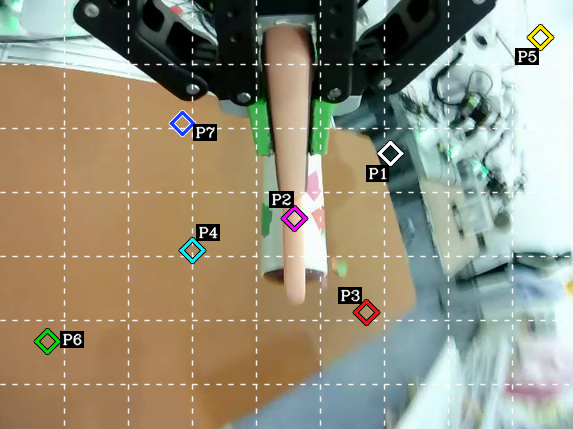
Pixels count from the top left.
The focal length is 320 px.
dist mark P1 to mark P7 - 1.706 m.
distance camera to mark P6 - 0.283 m.
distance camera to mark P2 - 0.173 m.
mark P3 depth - 0.785 m.
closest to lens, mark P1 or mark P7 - Mark P7.
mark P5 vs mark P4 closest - Mark P4.
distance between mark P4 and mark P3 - 0.507 m.
